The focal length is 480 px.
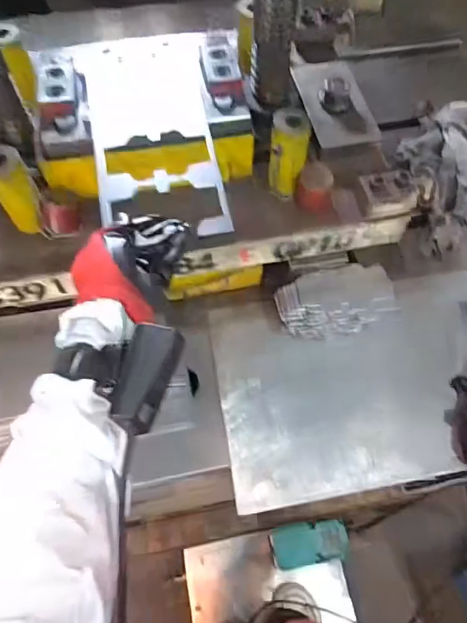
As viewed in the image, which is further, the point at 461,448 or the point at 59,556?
the point at 461,448

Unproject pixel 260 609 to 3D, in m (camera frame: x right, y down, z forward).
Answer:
(0.066, 0.722, 1.178)

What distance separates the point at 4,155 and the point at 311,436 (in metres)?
0.460

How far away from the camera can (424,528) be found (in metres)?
1.322

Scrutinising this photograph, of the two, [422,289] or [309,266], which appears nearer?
[309,266]

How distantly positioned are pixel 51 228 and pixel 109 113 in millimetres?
141

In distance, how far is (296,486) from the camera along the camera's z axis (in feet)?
1.832

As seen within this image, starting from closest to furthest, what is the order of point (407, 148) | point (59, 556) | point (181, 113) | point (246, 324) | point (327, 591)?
point (59, 556), point (181, 113), point (246, 324), point (407, 148), point (327, 591)

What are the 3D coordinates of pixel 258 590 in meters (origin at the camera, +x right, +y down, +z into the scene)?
(0.062, 0.687, 1.197)

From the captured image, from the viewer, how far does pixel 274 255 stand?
1.919ft

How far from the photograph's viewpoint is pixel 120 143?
506 mm

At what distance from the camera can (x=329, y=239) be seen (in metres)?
0.579

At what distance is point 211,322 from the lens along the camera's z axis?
2.105 feet

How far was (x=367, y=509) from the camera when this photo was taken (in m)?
1.252

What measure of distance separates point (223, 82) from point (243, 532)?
1.079m

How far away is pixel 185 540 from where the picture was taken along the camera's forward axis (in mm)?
1244

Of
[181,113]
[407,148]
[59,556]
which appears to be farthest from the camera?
[407,148]

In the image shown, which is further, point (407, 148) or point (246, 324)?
point (407, 148)

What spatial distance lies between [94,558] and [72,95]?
462 millimetres

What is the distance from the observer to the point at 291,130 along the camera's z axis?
51.3 cm

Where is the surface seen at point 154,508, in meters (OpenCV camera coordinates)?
(-0.199, 0.496, 1.233)

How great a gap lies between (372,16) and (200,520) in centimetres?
122.0
